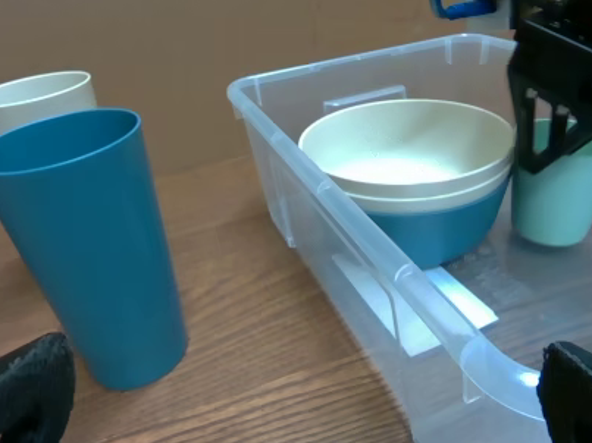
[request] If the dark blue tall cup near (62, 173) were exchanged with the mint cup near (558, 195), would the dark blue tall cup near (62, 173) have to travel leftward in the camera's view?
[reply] no
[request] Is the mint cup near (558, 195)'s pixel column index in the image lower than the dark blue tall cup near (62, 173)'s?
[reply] no
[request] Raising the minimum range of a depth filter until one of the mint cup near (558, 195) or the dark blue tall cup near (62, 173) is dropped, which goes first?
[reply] the dark blue tall cup
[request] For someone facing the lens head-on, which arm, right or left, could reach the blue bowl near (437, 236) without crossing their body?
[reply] left
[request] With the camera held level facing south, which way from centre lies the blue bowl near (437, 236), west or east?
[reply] west
